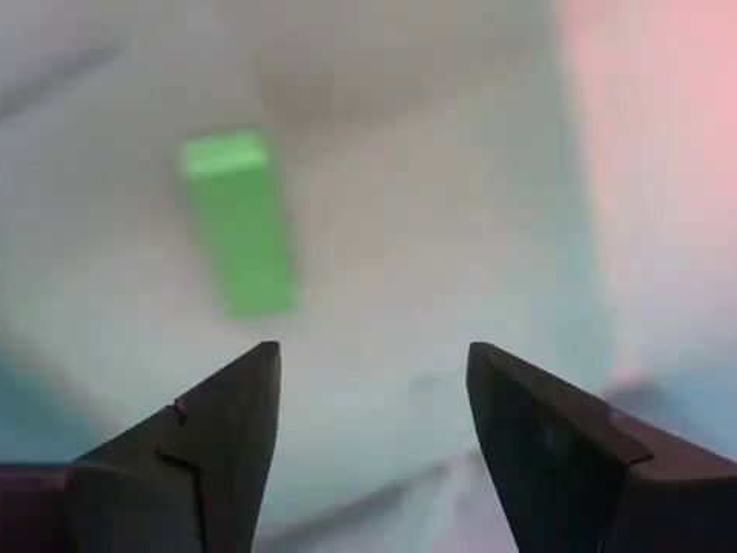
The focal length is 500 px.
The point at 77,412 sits 15.9 centimeters from the camera.
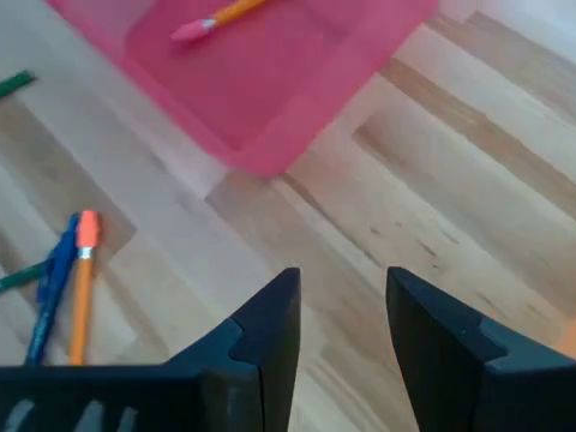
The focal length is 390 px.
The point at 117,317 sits 25.1 centimeters from the camera.
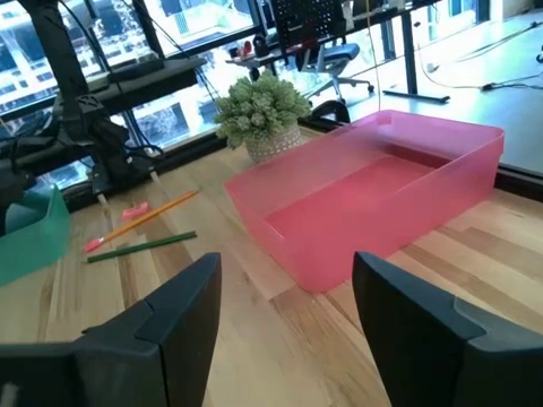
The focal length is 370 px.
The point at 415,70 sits 335.9 centimeters from the camera.
